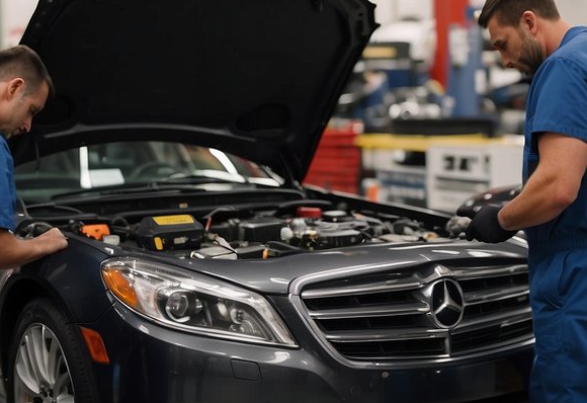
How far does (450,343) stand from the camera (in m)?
3.06

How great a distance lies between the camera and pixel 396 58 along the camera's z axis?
20310mm

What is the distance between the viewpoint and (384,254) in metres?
3.16

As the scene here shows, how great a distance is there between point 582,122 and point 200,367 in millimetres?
1138

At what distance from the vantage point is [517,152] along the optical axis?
7.74 meters

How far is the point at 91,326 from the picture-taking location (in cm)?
297

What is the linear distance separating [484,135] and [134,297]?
6.08 m

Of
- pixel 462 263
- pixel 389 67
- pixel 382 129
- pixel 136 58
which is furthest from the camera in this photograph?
pixel 389 67

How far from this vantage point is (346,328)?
116 inches

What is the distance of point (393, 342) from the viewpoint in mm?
2986

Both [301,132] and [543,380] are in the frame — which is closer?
[543,380]

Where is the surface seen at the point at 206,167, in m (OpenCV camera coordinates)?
(-0.35, -0.14, 4.37)

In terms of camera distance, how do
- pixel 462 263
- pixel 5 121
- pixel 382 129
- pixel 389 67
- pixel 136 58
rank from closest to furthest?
1. pixel 5 121
2. pixel 462 263
3. pixel 136 58
4. pixel 382 129
5. pixel 389 67

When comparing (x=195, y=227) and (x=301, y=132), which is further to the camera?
(x=301, y=132)

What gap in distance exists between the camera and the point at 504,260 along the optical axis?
3344mm

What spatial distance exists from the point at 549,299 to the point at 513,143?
5434 mm

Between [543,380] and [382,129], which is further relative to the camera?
[382,129]

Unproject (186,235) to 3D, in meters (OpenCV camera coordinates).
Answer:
(-0.36, 0.11, 3.57)

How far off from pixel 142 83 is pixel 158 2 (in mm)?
373

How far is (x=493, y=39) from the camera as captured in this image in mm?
2902

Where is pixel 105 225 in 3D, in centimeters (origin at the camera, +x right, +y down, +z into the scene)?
(-64, 8, 365)

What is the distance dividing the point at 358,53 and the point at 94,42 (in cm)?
103

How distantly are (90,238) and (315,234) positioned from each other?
79 cm
